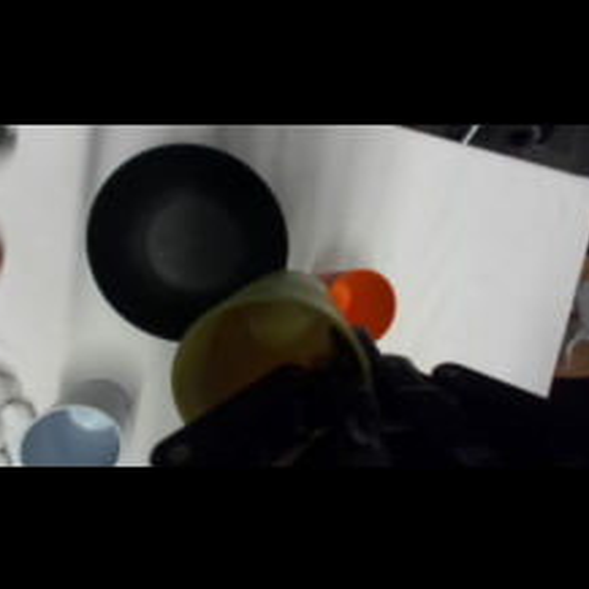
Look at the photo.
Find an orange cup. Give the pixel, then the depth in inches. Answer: [365, 299], 15 inches
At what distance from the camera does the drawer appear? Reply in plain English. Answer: I don't see any drawer in this image.
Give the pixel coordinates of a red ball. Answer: I don't see the red ball anywhere in the frame.
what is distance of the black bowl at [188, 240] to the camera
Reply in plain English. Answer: The black bowl at [188, 240] sits 14 inches from the camera.
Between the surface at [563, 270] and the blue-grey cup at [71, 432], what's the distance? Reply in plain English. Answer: The real-world distance between the surface at [563, 270] and the blue-grey cup at [71, 432] is approximately 27 inches.
